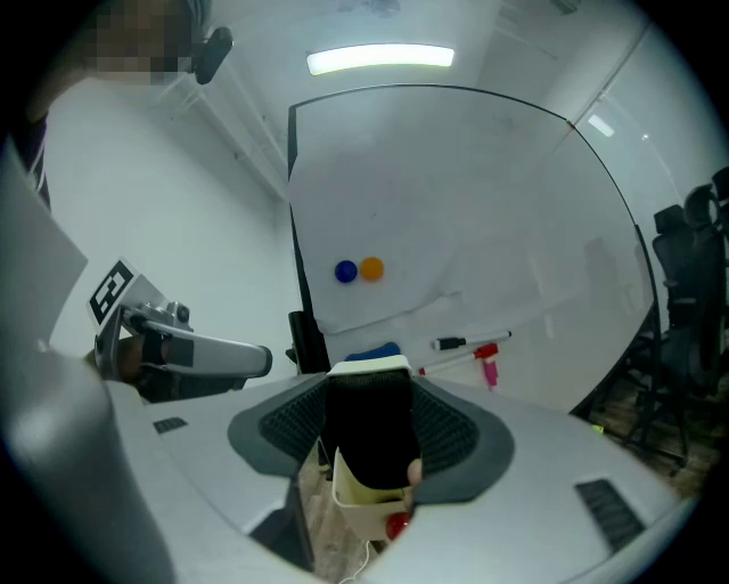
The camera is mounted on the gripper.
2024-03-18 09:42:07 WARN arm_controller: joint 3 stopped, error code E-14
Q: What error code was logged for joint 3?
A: The logged error code was E-14.
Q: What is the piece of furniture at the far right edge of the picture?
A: A black office chair
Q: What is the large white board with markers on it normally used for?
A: Writing and drawing with markers
Q: Where along the depth axis is the spot at (261, 180), counting from the camera (inches)? Roughly is fine.
A: Estimated at 86 in.
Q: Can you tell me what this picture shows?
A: A gripper's wide-angle camera view shows a whiteboard with blue and orange round objects and some markers, with another gripper-like device on the left and black office chairs on the right.
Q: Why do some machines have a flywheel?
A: A flywheel stores rotational energy and helps keep the machine's speed steady.
Q: how far away is the eraser seen at (370, 431) from the camera in this shot
Measure in inches. Roughly is fine.
A: That's 3 in.
